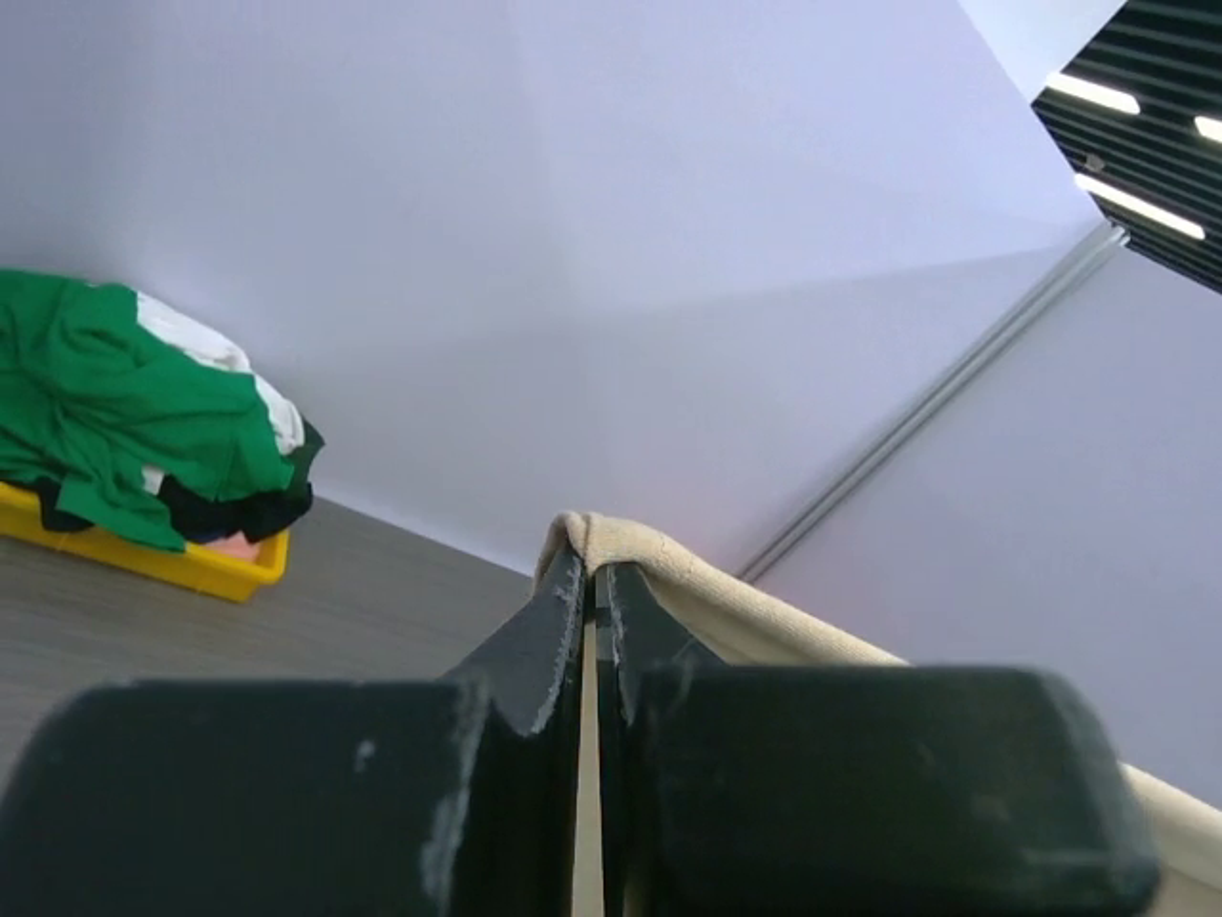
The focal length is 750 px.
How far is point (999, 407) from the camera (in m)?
1.099
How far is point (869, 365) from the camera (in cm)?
111.2
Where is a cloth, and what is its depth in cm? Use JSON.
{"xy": [104, 402], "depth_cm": 64.4}
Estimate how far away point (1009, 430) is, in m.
1.072
